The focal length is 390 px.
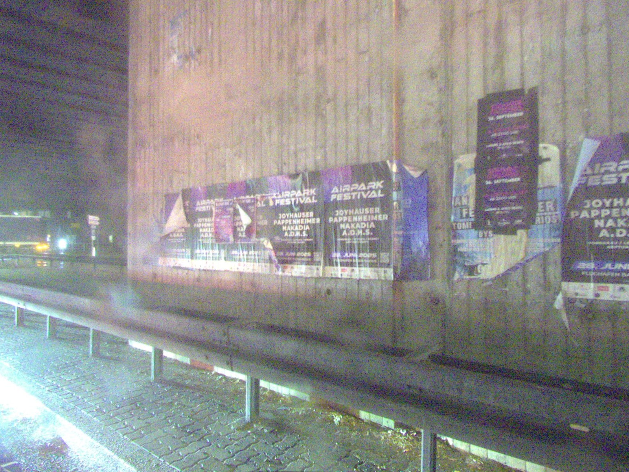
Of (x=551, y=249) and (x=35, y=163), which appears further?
(x=35, y=163)

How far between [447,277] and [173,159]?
320 centimetres

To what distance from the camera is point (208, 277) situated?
156 inches

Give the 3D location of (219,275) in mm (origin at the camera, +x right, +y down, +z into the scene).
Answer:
(-952, 383, 3864)

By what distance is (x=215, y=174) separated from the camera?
390 centimetres

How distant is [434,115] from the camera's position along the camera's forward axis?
8.86 feet

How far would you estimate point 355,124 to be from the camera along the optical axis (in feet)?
9.86

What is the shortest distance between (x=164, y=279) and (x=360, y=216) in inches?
100

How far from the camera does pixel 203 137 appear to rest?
403 cm

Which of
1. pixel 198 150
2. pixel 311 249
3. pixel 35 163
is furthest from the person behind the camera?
pixel 35 163

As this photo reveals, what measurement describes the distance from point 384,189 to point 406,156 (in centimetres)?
27

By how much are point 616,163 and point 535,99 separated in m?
0.52

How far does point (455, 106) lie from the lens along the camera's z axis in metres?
2.61

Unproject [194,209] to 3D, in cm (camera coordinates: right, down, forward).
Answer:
(-128, -27, 410)

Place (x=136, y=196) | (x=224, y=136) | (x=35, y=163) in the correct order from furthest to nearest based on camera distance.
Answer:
1. (x=35, y=163)
2. (x=136, y=196)
3. (x=224, y=136)

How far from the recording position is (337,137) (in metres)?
3.06

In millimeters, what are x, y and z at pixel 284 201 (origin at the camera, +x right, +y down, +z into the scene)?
(-265, -291, 3378)

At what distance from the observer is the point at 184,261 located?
417cm

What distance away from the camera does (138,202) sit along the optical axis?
4.74 metres

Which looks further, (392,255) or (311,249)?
(311,249)

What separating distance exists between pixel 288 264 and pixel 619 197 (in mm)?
2210

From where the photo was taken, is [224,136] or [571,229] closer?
[571,229]

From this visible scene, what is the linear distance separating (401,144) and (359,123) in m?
0.40
